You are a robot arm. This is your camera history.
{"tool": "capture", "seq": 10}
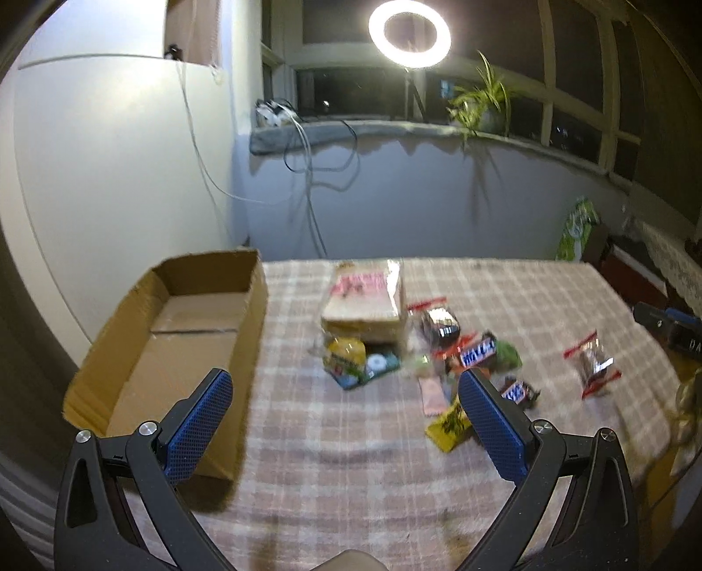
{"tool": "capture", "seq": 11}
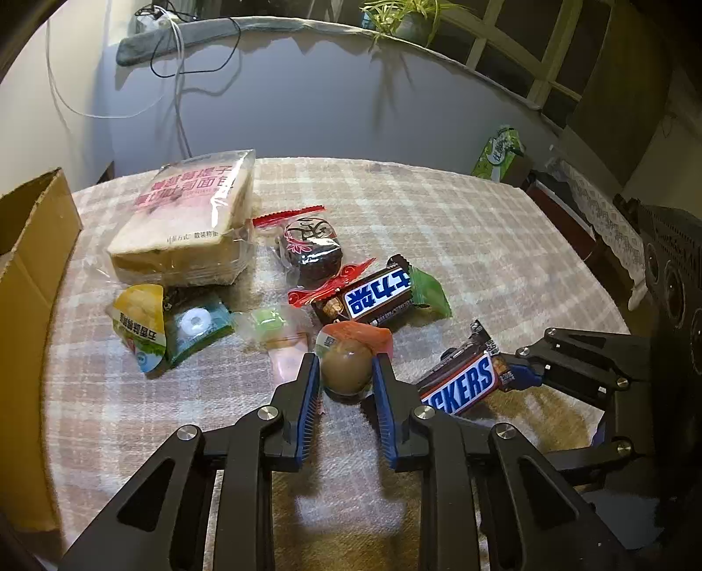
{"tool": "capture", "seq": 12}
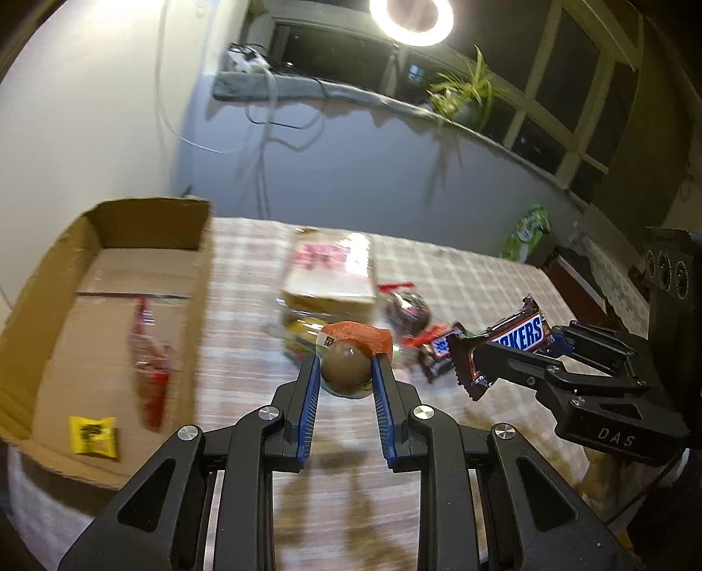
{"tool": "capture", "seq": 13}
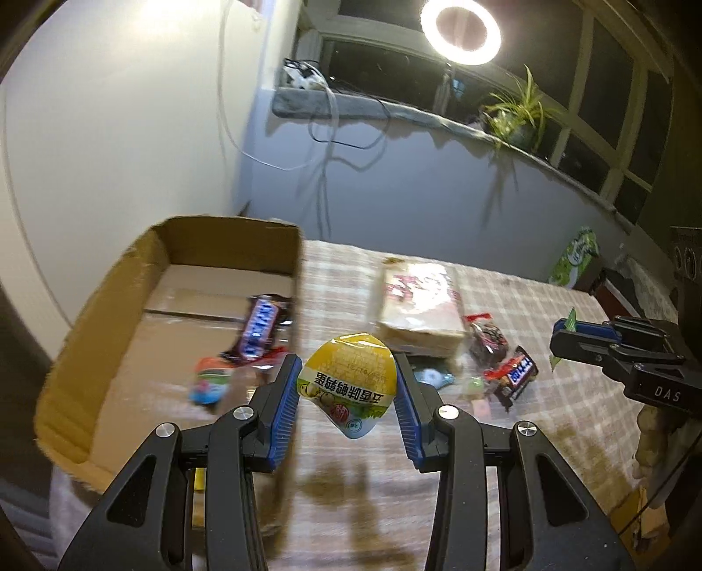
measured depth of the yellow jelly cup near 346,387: 10.3 cm
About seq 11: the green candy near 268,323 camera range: 12.9 cm
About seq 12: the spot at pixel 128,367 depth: 15.4 cm
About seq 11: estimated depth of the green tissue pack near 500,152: 68.4 cm
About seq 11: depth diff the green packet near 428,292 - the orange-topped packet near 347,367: 4.6 cm
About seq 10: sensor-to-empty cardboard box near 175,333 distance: 28.1 cm
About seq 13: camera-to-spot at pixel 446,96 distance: 65.8 cm
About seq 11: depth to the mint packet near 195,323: 12.8 cm
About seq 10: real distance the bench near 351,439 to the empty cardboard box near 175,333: 24.0 cm
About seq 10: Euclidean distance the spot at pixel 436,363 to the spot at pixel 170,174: 49.8 cm
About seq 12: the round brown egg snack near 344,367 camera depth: 11.4 cm
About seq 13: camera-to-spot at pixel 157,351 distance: 18.9 cm
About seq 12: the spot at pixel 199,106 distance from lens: 48.4 cm
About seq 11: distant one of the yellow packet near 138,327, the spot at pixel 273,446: the yellow packet near 138,327
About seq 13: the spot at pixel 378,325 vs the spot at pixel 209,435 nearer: the spot at pixel 209,435
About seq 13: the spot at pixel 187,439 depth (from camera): 6.3 cm
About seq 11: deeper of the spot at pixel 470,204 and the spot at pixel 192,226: the spot at pixel 470,204
